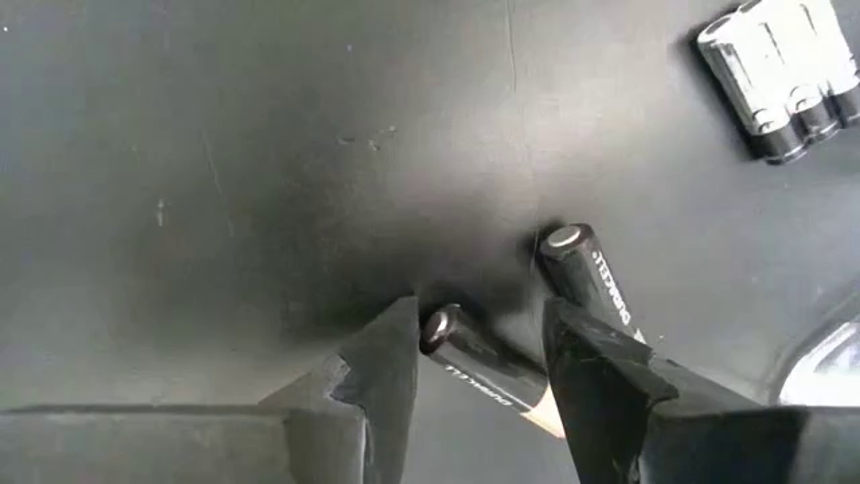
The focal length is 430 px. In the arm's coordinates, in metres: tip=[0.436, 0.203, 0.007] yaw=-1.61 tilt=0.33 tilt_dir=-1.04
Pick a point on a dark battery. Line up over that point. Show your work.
Dark battery: at (473, 356)
Going straight down, the gripper lands at: (478, 317)
Gap right in the picture ≈ -0.004 m
Gap up in the picture ≈ -0.008 m
Picture right, in the arm's axes = (cos(yaw), sin(yaw)) = (cos(-1.61), sin(-1.61)) = (-0.039, -0.999)
Picture up, in the arm's axes = (-sin(yaw), cos(yaw)) = (0.999, -0.039)
Move = gap right * picture right + gap up * picture up = -0.004 * (-0.039, -0.999) + (-0.008) * (0.999, -0.039) = (-0.008, 0.004) m
New position = tip + move = (0.436, 0.203) + (-0.008, 0.004) = (0.428, 0.207) m
Distance to move = sqrt((-0.008)^2 + 0.004^2) = 0.009 m
Already lined up (within 0.02 m)? 0.009 < 0.02, so yes
